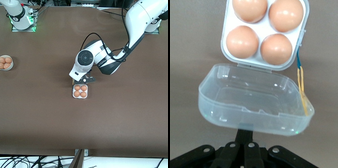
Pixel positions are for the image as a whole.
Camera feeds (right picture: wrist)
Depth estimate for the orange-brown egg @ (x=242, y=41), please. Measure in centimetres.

17.5 cm

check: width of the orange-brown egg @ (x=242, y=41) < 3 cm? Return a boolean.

false

